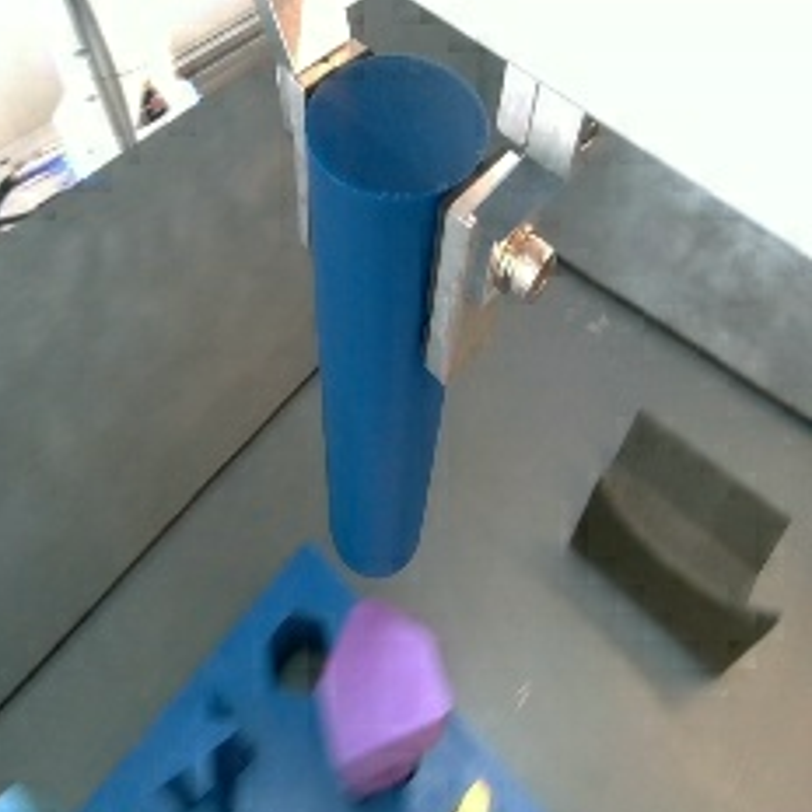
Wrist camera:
Query: Looking at the purple post, how wide is it?
(A) 6 centimetres (B) 3 centimetres
Result: A
Query: The purple post is how far from the camera?
(A) 24 centimetres (B) 12 centimetres
Result: A
